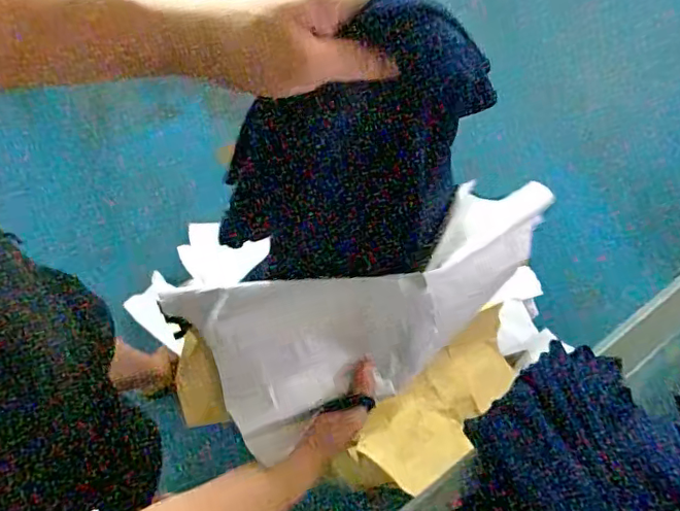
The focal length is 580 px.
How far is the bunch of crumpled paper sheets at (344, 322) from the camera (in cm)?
57.4
